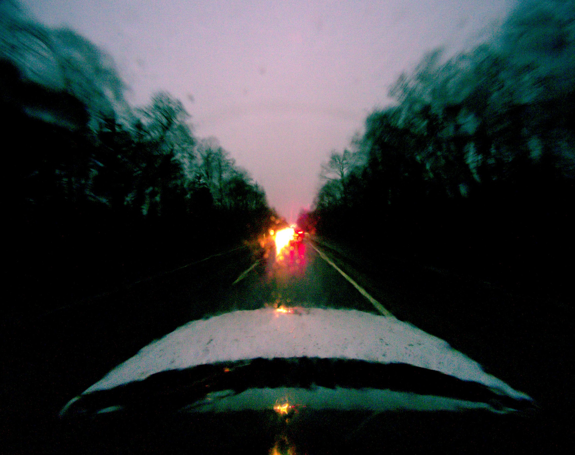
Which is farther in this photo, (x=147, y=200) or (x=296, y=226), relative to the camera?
(x=296, y=226)

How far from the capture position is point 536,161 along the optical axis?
12.2 m

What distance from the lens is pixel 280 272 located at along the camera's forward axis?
7.53 metres

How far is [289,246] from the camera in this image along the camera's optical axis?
79.7 feet

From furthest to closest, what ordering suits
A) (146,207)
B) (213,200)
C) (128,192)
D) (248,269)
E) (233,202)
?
(233,202) > (213,200) > (146,207) > (128,192) > (248,269)

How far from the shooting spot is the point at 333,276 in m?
6.69

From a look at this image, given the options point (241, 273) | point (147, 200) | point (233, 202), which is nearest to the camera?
point (241, 273)

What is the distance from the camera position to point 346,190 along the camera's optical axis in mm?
34731

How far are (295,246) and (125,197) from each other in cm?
1601

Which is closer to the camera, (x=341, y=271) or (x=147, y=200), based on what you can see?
(x=341, y=271)

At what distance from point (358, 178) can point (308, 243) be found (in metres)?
9.89

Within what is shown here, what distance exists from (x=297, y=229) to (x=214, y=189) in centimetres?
2433

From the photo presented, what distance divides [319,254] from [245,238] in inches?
1359

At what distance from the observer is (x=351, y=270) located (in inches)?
309

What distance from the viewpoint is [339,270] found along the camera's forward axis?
25.2ft

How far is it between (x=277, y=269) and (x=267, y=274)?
952mm

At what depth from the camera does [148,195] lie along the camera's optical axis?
16598 mm

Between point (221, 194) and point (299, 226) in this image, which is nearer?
point (299, 226)

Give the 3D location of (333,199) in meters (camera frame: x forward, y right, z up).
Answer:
(57.69, 11.24, 7.04)

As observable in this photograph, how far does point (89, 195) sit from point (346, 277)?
21.4m

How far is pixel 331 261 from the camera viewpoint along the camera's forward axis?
9706mm

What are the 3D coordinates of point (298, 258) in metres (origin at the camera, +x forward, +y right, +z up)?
(24.19, 0.76, -3.59)

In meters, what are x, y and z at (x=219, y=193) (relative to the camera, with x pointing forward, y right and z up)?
(41.97, -13.97, 6.34)
